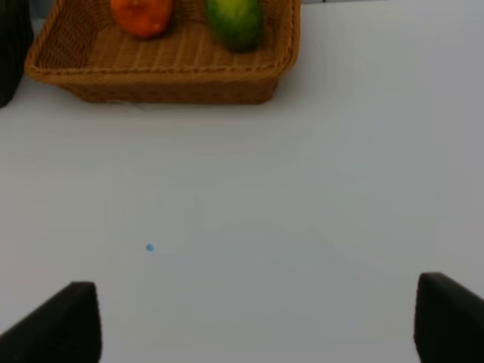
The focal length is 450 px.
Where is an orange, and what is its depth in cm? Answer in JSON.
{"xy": [144, 18], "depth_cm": 55.3}
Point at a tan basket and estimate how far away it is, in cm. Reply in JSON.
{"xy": [81, 53], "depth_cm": 57.0}
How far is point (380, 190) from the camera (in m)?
0.428
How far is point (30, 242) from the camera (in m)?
0.441
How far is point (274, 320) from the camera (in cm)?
36.6
